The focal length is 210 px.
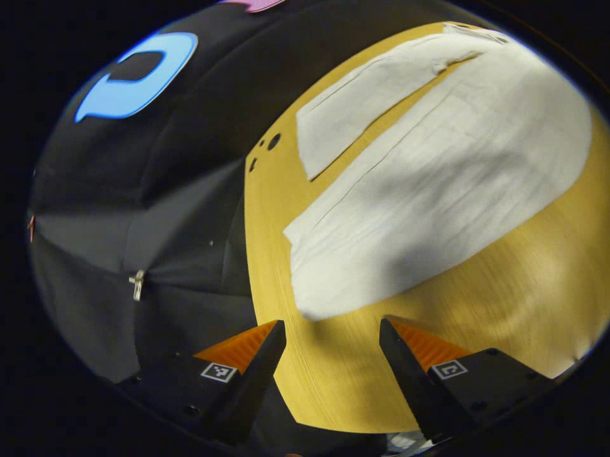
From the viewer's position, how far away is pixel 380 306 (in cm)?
12.3

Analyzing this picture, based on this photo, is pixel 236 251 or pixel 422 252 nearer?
pixel 422 252

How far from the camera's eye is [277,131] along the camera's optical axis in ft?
1.339

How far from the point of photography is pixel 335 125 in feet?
0.723

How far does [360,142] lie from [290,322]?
0.224 metres

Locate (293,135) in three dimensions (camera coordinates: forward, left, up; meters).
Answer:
(0.326, 0.024, 0.187)

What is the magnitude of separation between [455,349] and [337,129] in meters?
0.262

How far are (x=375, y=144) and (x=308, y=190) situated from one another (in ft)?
0.322

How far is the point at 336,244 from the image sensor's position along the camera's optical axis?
6.65 inches

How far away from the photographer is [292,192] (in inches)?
10.27

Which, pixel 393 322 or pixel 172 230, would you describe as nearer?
pixel 393 322

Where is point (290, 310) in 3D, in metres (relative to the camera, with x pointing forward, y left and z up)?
(0.196, 0.018, -0.096)

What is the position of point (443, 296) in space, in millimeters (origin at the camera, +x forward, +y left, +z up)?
(93, -80, -46)

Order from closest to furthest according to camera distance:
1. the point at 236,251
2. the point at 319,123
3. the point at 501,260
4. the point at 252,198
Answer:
the point at 501,260, the point at 319,123, the point at 252,198, the point at 236,251

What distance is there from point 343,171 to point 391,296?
14.1 centimetres

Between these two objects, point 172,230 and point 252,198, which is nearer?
point 252,198

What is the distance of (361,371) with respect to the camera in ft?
0.369

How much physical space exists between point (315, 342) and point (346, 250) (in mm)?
100

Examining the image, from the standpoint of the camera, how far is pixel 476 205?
0.089m

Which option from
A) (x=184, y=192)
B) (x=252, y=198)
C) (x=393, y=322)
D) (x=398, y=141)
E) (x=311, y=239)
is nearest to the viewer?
(x=393, y=322)

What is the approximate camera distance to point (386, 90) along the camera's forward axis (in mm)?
168

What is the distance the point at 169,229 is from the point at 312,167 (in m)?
0.474

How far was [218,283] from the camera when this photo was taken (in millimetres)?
576
